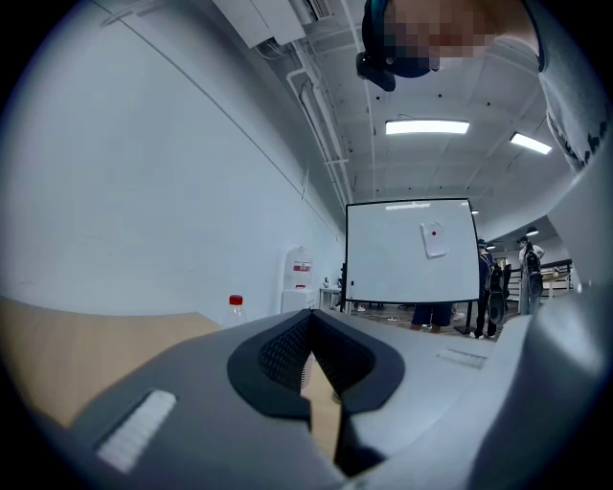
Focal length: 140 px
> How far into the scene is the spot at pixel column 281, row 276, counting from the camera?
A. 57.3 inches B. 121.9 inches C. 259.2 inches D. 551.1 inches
A
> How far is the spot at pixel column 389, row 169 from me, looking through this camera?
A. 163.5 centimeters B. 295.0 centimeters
B
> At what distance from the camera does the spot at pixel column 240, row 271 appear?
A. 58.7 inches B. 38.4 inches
B
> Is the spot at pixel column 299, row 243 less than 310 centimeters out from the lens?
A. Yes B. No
A
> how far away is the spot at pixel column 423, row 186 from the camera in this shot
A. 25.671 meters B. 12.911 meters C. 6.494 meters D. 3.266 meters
D
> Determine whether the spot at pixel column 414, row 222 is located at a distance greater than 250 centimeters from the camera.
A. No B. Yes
A
